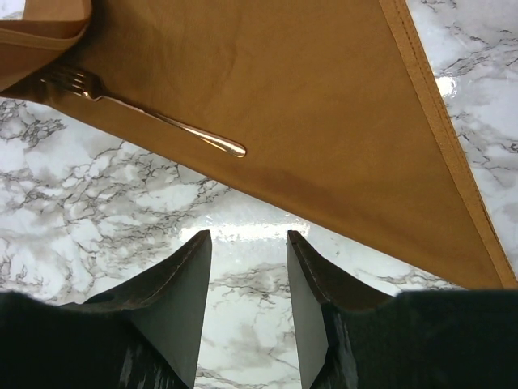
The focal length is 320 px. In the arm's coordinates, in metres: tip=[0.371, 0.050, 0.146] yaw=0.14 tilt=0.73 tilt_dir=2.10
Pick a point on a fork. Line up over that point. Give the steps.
Fork: pixel (74, 80)
Going straight down, the gripper lands at: (302, 189)
Gap right in the image: about -0.218 m
Gap up in the image: about 0.097 m
Image right, in the arm's axes = (cos(yaw), sin(yaw)) = (cos(0.14), sin(0.14)) = (0.990, 0.140)
Image up, in the arm's axes = (-sin(yaw), cos(yaw)) = (-0.140, 0.990)
Move = gap right * image right + gap up * image up = -0.218 * (0.990, 0.140) + 0.097 * (-0.140, 0.990) = (-0.229, 0.066) m
Target = tip + move = (0.371, 0.050) + (-0.229, 0.066) = (0.142, 0.116) m
Length of the move = sqrt((-0.229)^2 + 0.066^2) = 0.238 m
Lined up already (within 0.02 m)? 0.238 >= 0.02, so no
